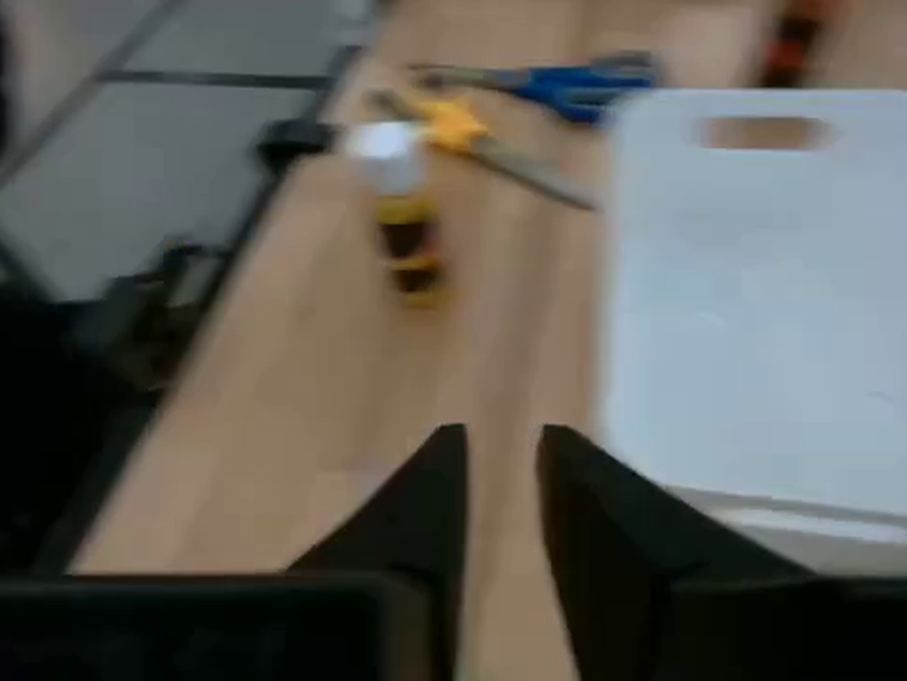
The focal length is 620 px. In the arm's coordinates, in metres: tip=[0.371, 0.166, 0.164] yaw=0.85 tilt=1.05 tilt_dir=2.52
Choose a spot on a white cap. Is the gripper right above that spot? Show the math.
White cap: at (386, 160)
Spot straight below the gripper: (542, 648)
Gap right in the image ≈ -0.042 m
Gap up in the image ≈ 0.165 m
Image right, in the arm's axes = (cos(yaw), sin(yaw)) = (cos(0.85), sin(0.85)) = (0.660, 0.751)
Image up, in the arm's axes = (-sin(yaw), cos(yaw)) = (-0.751, 0.660)
Move = gap right × image right + gap up × image up = -0.042 × (0.660, 0.751) + 0.165 × (-0.751, 0.660) = (-0.152, 0.077) m
Target = tip + move = (0.371, 0.166) + (-0.152, 0.077) = (0.219, 0.243) m
Distance to move = √((-0.152)² + 0.077²) = 0.170 m
Lined up (within 0.02 m)? 0.170 ≥ 0.02, so no
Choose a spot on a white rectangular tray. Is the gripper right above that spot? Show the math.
White rectangular tray: at (818, 282)
Spot straight below the gripper: (542, 648)
Gap right in the image ≈ 0.153 m
Gap up in the image ≈ 0.158 m
Image right, in the arm's axes = (cos(yaw), sin(yaw)) = (cos(0.85), sin(0.85)) = (0.660, 0.751)
Image up, in the arm's axes = (-sin(yaw), cos(yaw)) = (-0.751, 0.660)
Move = gap right × image right + gap up × image up = 0.153 × (0.660, 0.751) + 0.158 × (-0.751, 0.660) = (-0.018, 0.219) m
Target = tip + move = (0.371, 0.166) + (-0.018, 0.219) = (0.353, 0.385) m
Distance to move = √((-0.018)² + 0.219²) = 0.220 m
Lined up (within 0.02 m)? 0.220 ≥ 0.02, so no
